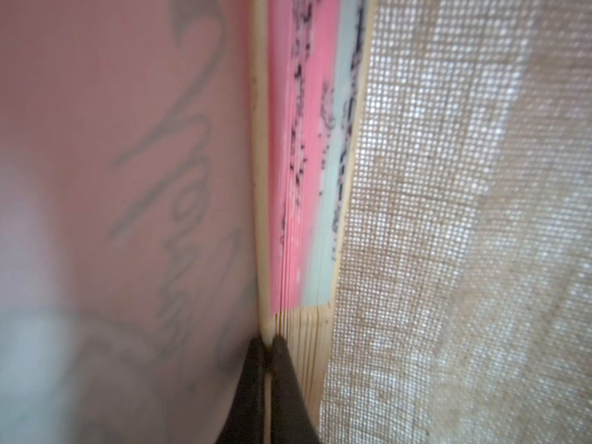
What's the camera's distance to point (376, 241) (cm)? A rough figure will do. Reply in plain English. From where the picture was taken, point (376, 241) is about 11 cm away.
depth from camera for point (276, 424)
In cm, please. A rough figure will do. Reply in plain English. In camera coordinates, point (276, 424) has a depth of 6 cm.
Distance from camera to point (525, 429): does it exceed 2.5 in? yes
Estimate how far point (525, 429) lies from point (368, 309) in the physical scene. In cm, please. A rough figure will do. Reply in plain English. The estimated distance from point (525, 429) to point (368, 309) is 9 cm.
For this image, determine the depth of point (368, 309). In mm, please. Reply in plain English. The z-distance from the camera to point (368, 309) is 124 mm.
